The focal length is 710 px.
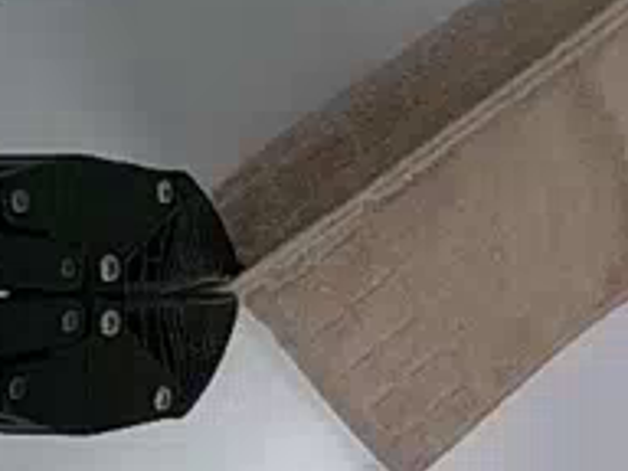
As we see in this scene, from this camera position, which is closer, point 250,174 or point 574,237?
point 250,174

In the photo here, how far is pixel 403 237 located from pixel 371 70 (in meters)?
0.084

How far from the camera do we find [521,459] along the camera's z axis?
43.3 cm

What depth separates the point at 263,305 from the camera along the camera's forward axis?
1.129 feet

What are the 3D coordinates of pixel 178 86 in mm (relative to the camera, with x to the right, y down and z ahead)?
(-51, -58, 305)

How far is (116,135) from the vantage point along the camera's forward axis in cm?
30.5

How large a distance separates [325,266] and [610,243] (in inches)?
6.83

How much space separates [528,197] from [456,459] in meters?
0.165

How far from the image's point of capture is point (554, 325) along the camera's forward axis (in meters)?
0.403

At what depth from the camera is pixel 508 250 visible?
37.8 centimetres

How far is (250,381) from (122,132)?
12.9cm

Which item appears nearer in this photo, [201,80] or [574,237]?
[201,80]

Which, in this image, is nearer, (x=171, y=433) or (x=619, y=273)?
(x=171, y=433)

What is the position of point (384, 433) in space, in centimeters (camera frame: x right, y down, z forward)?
(3.9, 10.9, 38.7)

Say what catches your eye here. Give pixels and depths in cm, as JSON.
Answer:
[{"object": "towel", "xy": [488, 296], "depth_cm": 38.2}]

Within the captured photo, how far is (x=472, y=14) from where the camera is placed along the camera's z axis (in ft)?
1.079

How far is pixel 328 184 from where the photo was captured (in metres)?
0.317

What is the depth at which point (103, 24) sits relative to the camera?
0.957 ft
